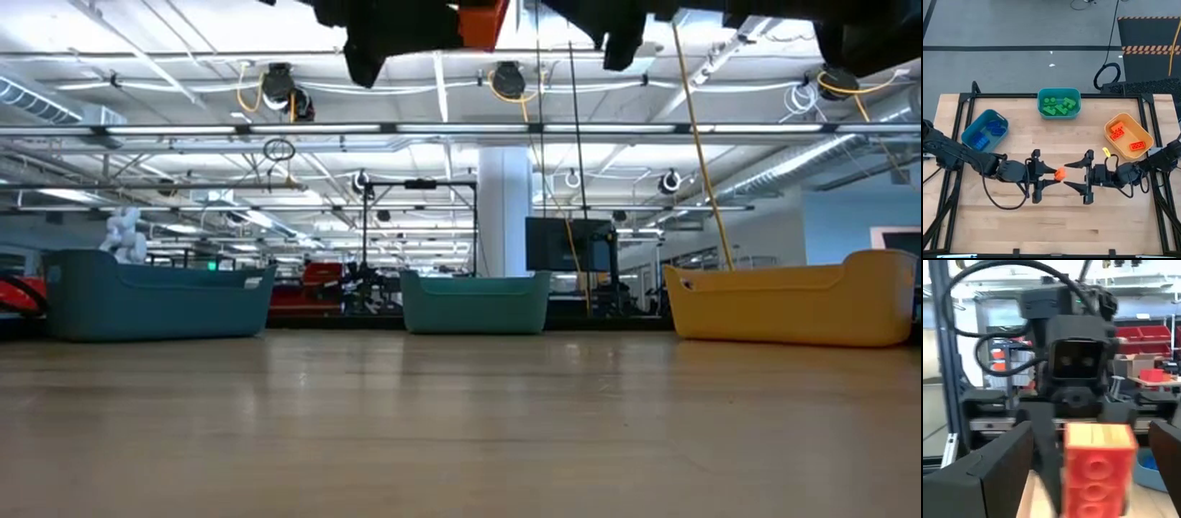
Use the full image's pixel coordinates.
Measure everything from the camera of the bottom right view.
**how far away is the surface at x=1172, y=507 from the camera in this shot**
1.3 feet

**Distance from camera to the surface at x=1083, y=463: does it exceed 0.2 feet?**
yes

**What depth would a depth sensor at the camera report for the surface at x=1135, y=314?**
13.6 feet

